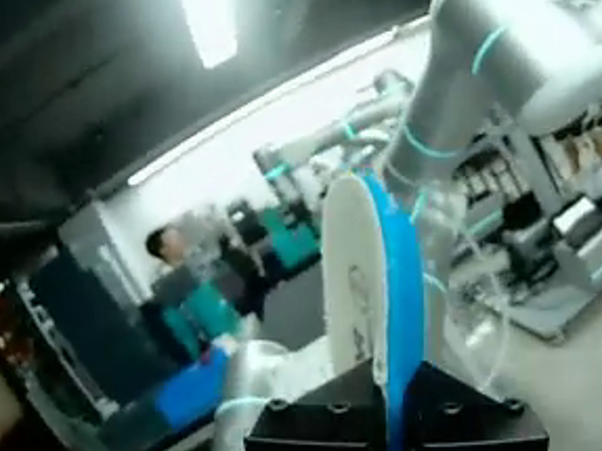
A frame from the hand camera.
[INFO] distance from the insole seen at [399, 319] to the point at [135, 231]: 4.9 m
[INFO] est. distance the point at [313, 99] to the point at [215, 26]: 2.1 m
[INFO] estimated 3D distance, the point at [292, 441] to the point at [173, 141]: 4.7 m
